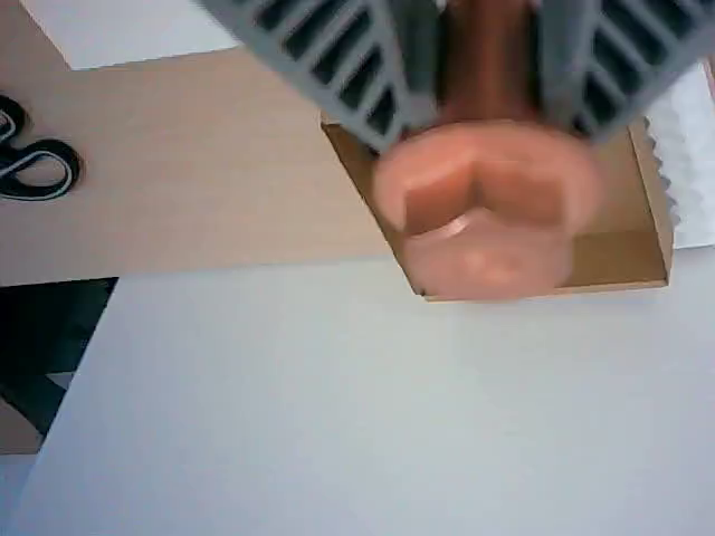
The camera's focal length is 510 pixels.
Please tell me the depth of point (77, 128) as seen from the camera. Around 488 millimeters
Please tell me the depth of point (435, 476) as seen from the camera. Around 429 millimeters
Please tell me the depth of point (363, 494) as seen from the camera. Around 425 millimeters
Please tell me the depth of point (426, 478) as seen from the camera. Around 428 millimeters
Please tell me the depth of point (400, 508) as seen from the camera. Around 416 millimeters
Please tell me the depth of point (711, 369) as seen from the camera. Around 441 millimeters
